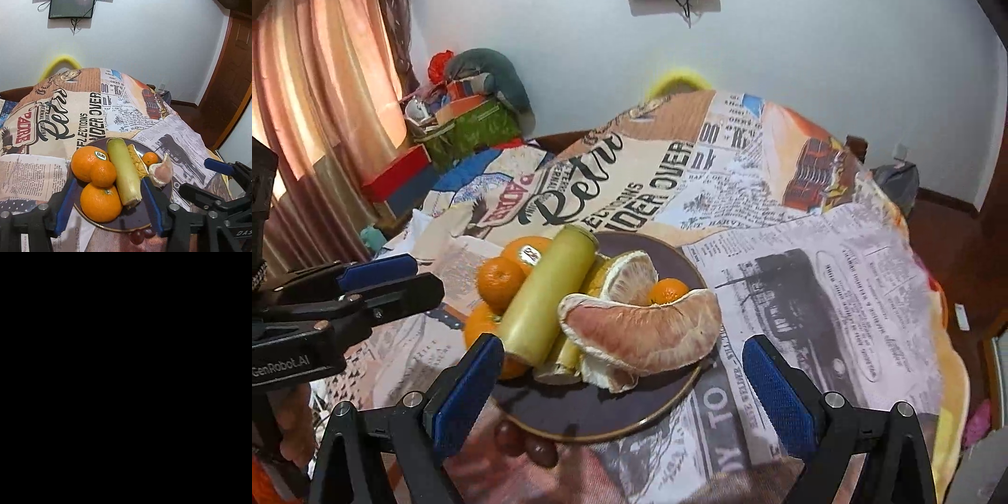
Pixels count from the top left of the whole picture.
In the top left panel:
the small mandarin located at [103, 173] z-depth: 173 mm
the small mandarin located at [103, 173] width (real): 35 mm
the tiny mandarin located at [149, 159] or the dark round plate located at [131, 221] farther away: the tiny mandarin
the newspaper-print cloth located at [24, 170] depth (from camera): 214 mm
